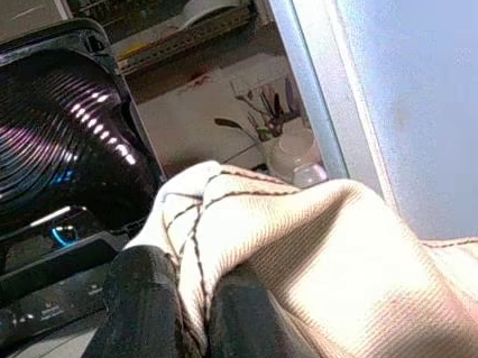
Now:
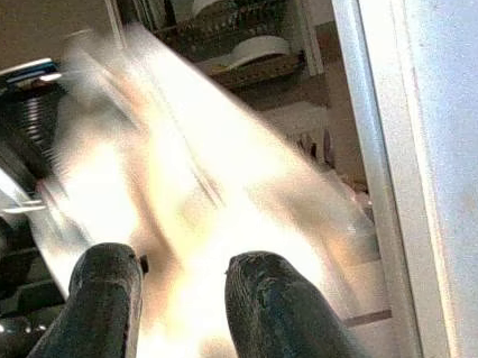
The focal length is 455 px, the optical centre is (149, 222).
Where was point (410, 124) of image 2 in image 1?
[336, 47]
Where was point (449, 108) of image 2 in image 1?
[369, 23]
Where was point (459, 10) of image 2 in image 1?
out of view
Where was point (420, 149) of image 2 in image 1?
[350, 72]
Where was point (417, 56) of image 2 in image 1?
out of view
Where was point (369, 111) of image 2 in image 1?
[298, 41]
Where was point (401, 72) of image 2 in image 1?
out of view
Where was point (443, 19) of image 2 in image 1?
out of view
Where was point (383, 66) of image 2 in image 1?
out of view
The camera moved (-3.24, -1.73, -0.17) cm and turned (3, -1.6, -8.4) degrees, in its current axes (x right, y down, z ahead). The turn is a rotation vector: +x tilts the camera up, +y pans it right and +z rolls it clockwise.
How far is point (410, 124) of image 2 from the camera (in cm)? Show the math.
In image 1: (336, 47)
Lens distortion: small
Without the rotation = (336, 47) rotated by (-3, 1.6, 8.4) degrees = (370, 101)
Disparity in x = 370 - 410 = -40 px
Pixels from centre = 370 - 149 = 221 px
Depth = (focal length * move right - pixels from centre * move ahead) / disparity = (455 * (-3.24) - 221 * (-0.17)) / (-40) = (-1474.2 - (-37.57)) / (-40) = -1436.63 / (-40) = 35.9 cm
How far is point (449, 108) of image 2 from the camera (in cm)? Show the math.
In image 1: (369, 23)
Lens distortion: small
Without the rotation = (369, 23) rotated by (-3, 1.6, 8.4) degrees = (405, 83)
Disparity in x = 405 - 449 = -44 px
Pixels from centre = 405 - 149 = 256 px
Depth = (focal length * move right - pixels from centre * move ahead) / disparity = (455 * (-3.24) - 256 * (-0.17)) / (-44) = (-1474.2 - (-43.52)) / (-44) = -1430.68 / (-44) = 32.5 cm
